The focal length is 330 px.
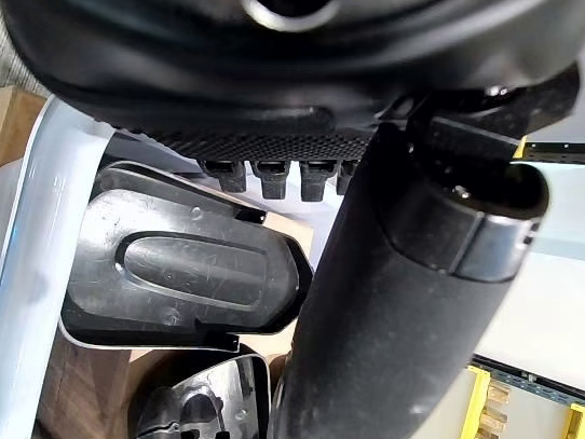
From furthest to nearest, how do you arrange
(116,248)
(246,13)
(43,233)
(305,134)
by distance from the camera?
(116,248)
(43,233)
(305,134)
(246,13)

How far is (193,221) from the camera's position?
309mm

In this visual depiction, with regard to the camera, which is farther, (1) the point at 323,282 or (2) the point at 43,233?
(2) the point at 43,233

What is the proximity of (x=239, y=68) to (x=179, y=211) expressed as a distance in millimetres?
264

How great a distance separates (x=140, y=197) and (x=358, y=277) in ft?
0.844

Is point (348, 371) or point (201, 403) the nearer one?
point (348, 371)

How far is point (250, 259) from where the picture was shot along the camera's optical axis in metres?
0.364

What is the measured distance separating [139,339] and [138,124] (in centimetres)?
25.2

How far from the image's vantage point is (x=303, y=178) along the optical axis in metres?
0.137

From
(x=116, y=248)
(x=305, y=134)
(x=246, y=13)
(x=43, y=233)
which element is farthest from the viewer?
(x=116, y=248)

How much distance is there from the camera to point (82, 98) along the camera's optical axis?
60 mm

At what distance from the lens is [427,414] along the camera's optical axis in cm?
6.9

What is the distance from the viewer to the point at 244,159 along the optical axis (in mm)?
91

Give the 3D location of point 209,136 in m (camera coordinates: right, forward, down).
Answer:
(-0.019, 0.078, -0.020)

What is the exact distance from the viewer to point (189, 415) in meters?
0.278

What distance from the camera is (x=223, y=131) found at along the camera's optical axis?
0.068m

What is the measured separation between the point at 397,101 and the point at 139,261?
27.2 cm

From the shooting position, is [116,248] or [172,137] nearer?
[172,137]

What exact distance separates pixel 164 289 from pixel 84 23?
0.903 ft

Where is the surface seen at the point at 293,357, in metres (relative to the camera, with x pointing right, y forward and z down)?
(0.000, 0.075, 0.032)

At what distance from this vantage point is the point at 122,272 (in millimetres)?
270

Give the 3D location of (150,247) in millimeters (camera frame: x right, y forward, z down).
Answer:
(-122, 283, 24)
